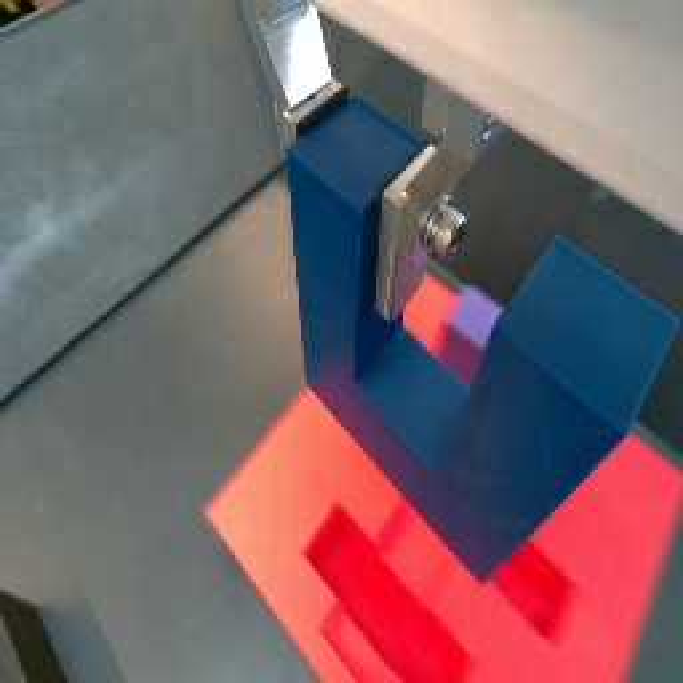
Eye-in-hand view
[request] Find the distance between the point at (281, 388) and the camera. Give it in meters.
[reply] Approximately 0.381 m.
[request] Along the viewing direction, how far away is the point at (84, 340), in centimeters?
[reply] The point at (84, 340) sits about 41.1 cm away.
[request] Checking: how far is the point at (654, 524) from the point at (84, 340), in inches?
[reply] roughly 19.1 in
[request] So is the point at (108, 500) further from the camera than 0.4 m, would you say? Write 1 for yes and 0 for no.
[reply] 0
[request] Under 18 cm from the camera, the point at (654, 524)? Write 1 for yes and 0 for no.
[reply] 0
